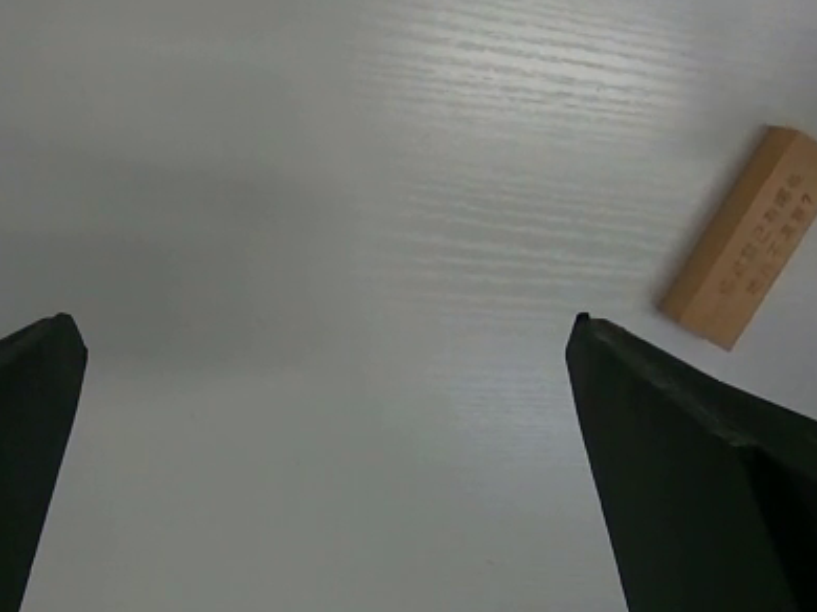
[request] Is the tan bar more or less of a hazard to an arm working on the right side of the view than to one on the left?
[reply] more
[request] If a marble started at the tan bar and rolled straight toward the right edge of the photo, would it cross the photo's centre line?
[reply] no
